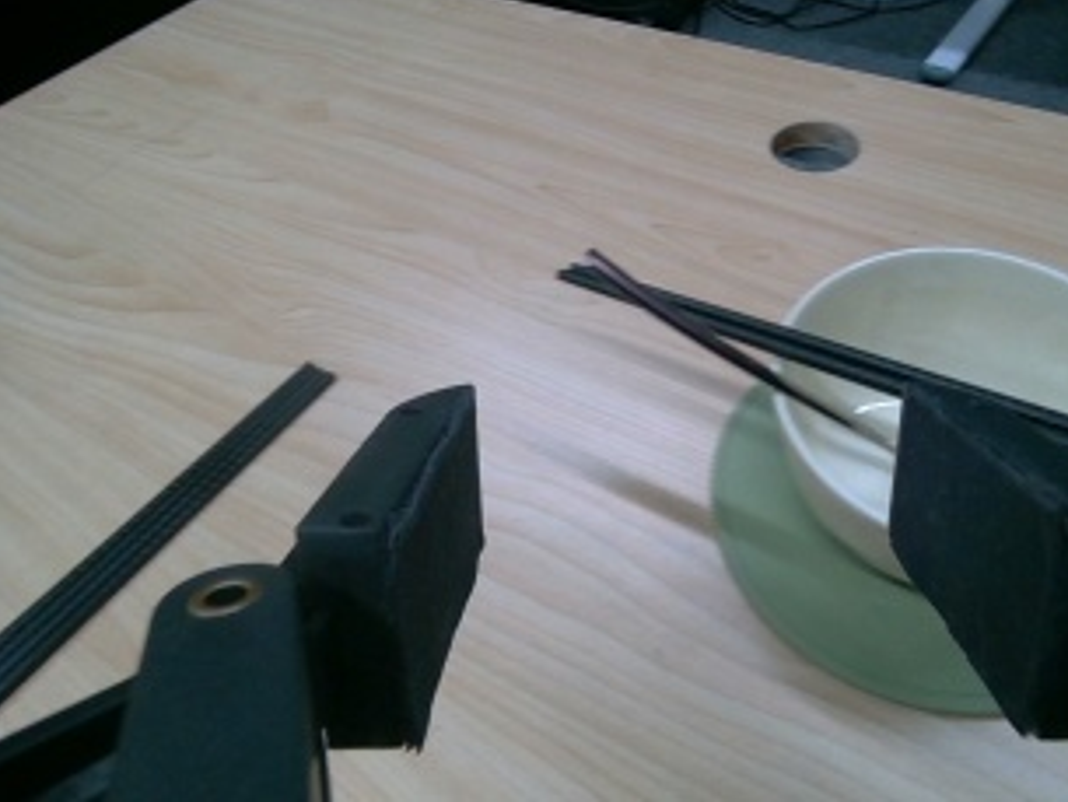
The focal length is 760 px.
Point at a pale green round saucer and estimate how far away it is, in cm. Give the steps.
Position in the image: (852, 618)
Edge pixels: (718, 444), (918, 705)
Span in the image = √((918 − 718)² + (705 − 444)²) = 329 px
Physical span ≈ 11.5 cm
Depth = focal length × physical span / span in the image = 760 × 11.5 / 329 = 26.6 cm
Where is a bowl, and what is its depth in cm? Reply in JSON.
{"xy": [982, 316], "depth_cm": 27.6}
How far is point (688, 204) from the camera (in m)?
0.408
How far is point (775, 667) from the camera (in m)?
0.252
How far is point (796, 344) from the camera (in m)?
0.219
